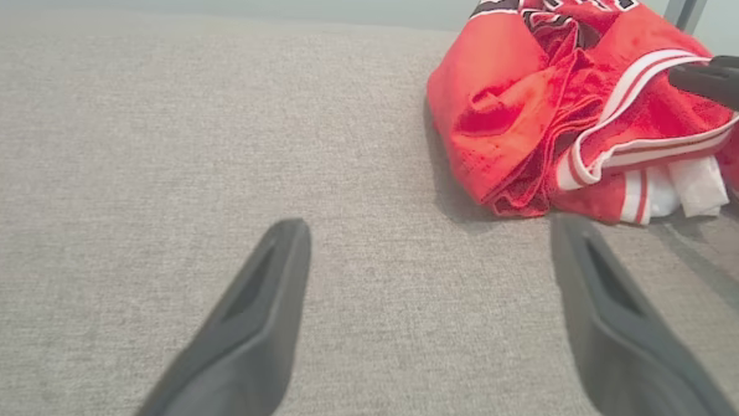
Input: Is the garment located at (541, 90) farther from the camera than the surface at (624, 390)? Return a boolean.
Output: true
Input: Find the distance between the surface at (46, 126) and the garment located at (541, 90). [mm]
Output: Straight line: 235 millimeters.
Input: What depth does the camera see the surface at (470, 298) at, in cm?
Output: Its depth is about 24.4 centimeters.
